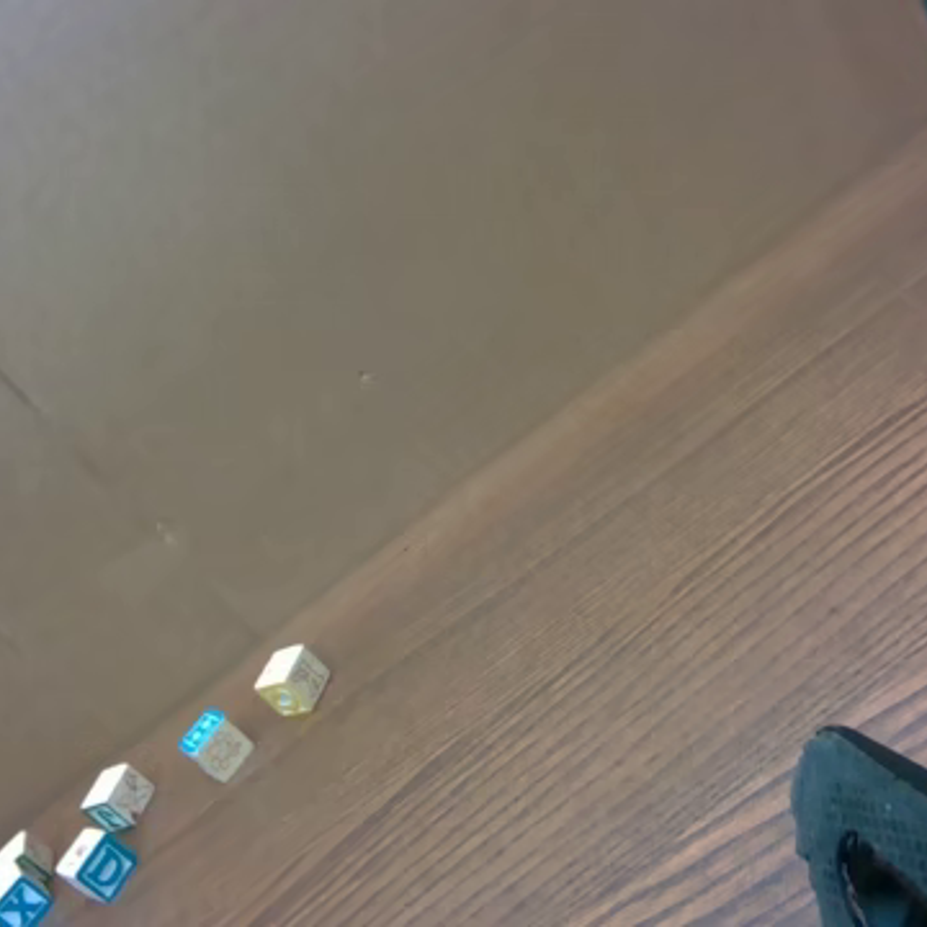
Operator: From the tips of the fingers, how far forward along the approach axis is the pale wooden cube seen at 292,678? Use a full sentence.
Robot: Looking down the gripper's axis, the fingertips are behind the pale wooden cube seen at 292,678 by 343 millimeters.
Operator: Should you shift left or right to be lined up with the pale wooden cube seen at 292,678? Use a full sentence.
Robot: Horizontally, the pale wooden cube seen at 292,678 is offset from the gripper to the left.
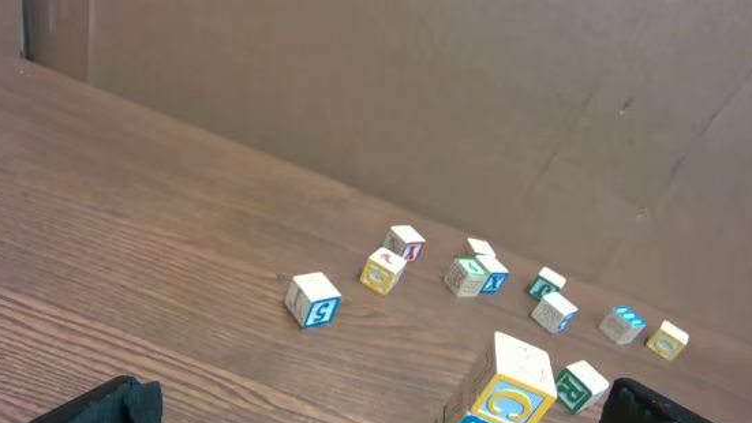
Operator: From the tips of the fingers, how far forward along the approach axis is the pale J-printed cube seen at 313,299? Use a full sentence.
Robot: Looking down the gripper's axis, the fingertips are behind the pale J-printed cube seen at 313,299 by 215 millimeters.
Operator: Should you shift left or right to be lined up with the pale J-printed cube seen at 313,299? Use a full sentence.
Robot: Horizontally, the pale J-printed cube seen at 313,299 is offset from the gripper to the left.
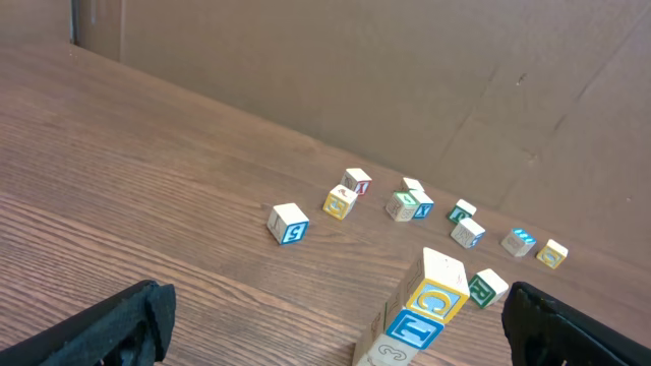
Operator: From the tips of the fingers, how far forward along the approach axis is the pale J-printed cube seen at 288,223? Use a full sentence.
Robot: Looking down the gripper's axis, the fingertips are behind the pale J-printed cube seen at 288,223 by 215 millimeters.
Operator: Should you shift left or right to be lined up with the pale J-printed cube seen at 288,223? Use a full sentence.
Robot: Horizontally, the pale J-printed cube seen at 288,223 is offset from the gripper to the left.
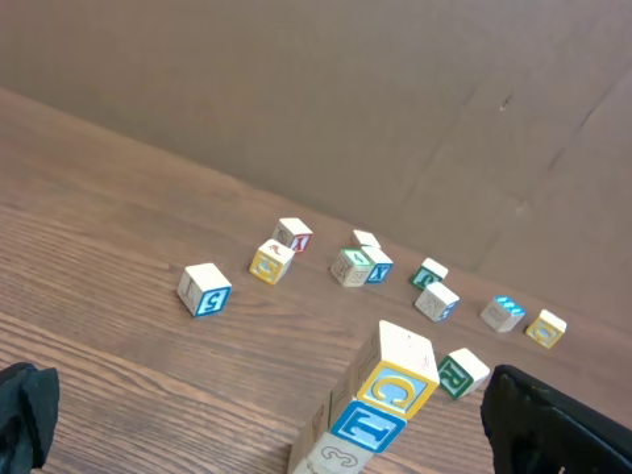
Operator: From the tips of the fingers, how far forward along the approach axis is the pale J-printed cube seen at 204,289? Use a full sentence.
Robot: Looking down the gripper's axis, the fingertips are behind the pale J-printed cube seen at 204,289 by 215 millimeters.
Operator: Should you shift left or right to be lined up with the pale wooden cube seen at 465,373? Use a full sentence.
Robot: Horizontally, the pale wooden cube seen at 465,373 is offset from the gripper to the right.
